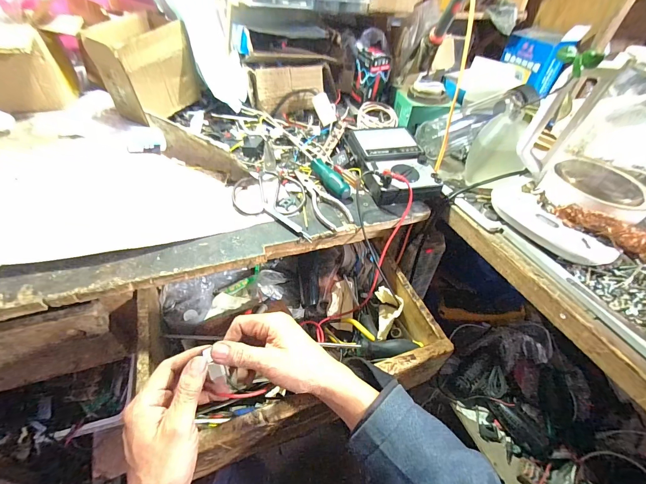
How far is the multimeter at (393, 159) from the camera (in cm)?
53.5
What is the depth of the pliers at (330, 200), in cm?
49.5
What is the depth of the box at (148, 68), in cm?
60.3
